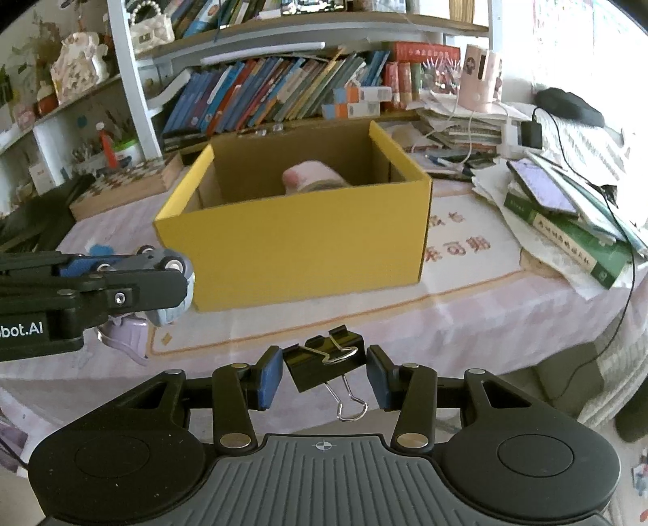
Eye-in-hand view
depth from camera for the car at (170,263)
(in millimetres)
134 mm
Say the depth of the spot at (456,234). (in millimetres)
367 mm
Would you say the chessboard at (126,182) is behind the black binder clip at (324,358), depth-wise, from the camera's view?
yes
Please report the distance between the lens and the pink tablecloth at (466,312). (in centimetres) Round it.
28 cm
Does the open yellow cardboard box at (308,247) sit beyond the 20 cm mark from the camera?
yes
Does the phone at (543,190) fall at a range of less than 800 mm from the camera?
yes
